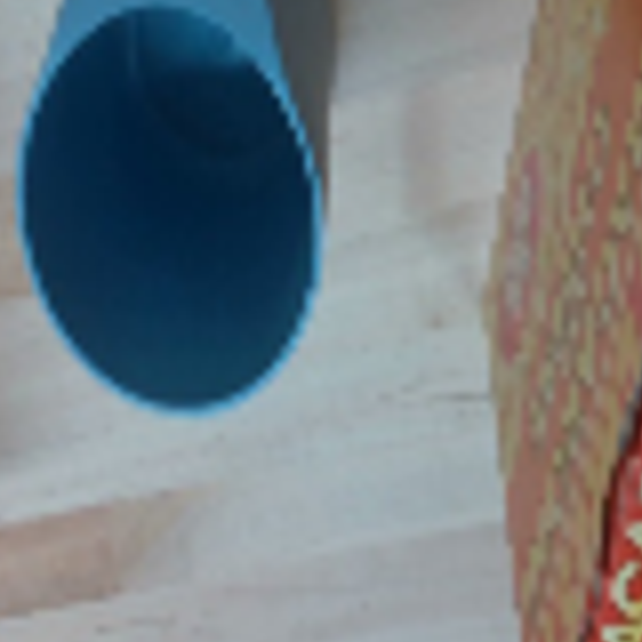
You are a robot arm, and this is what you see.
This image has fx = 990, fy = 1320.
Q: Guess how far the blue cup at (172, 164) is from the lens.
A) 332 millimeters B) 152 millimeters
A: A)
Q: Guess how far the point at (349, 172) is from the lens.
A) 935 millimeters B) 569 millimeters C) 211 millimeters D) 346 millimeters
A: D)
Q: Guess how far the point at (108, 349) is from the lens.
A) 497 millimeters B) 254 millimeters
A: B)
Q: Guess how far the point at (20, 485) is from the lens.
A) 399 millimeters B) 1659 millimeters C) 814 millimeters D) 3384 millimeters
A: A)
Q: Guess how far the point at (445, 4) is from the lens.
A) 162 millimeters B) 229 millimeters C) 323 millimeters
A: C)
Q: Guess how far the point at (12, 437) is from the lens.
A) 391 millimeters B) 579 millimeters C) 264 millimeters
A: A)
